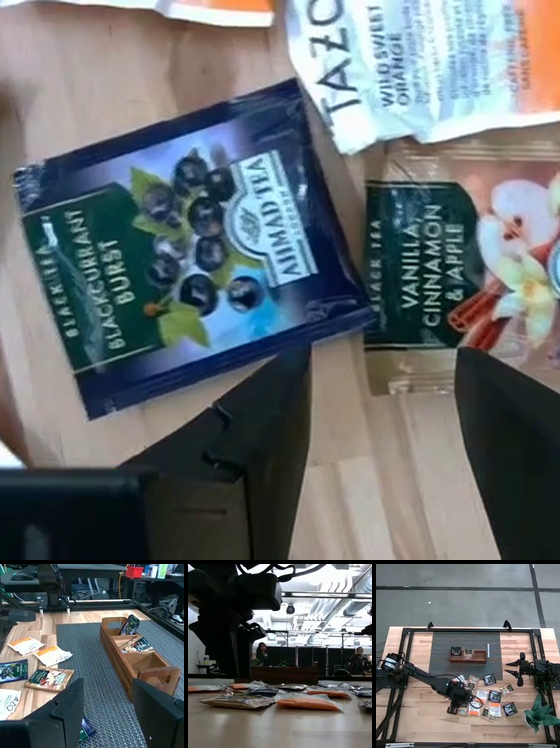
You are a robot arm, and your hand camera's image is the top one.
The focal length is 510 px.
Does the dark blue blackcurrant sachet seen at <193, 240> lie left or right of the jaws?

left

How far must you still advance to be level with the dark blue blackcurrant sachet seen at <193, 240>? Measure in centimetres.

2.6 centimetres

